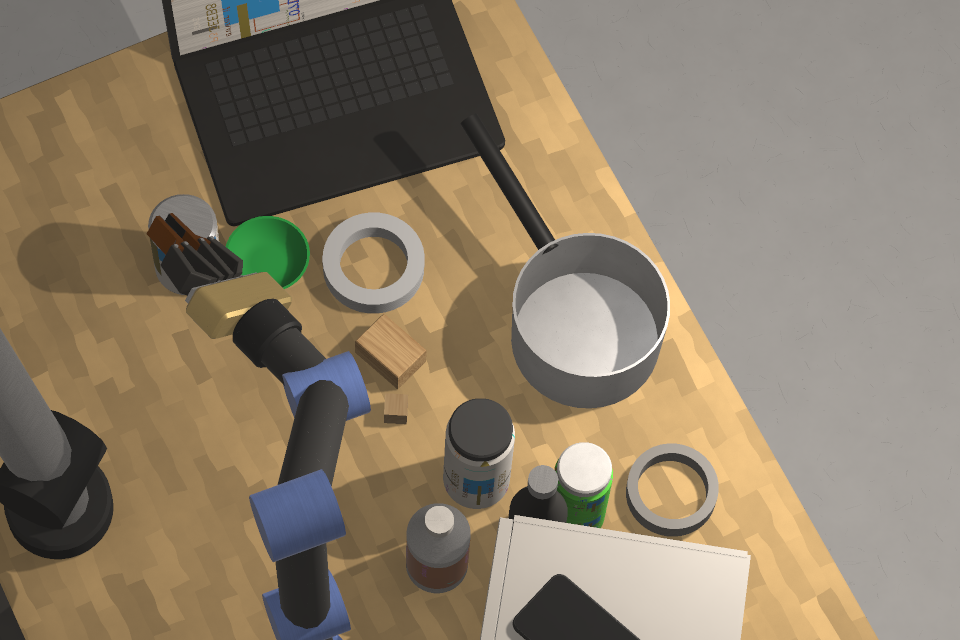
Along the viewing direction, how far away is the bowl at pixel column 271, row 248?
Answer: 318 cm
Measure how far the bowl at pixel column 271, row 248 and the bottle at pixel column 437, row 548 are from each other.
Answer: 44 cm
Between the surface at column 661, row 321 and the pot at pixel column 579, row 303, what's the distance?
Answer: 10 cm
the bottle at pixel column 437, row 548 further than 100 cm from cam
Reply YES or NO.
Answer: YES
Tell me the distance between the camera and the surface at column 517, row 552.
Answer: 282 cm
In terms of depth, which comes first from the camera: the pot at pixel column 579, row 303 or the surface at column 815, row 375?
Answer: the pot at pixel column 579, row 303
